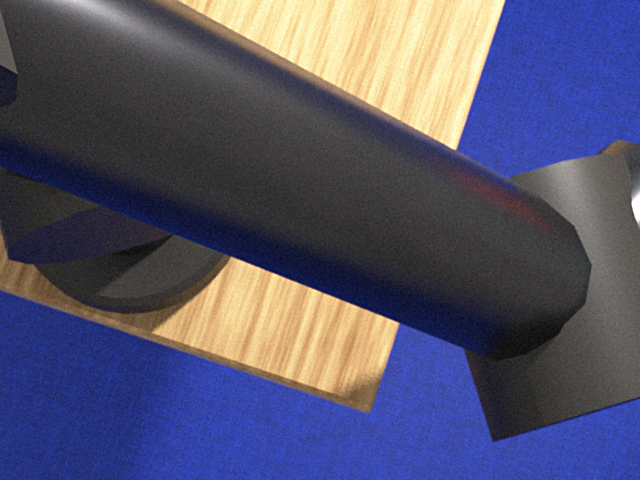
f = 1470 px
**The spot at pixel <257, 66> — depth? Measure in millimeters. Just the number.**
492

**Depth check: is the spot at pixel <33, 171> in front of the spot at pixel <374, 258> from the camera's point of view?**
Yep

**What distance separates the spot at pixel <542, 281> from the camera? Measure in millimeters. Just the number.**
594

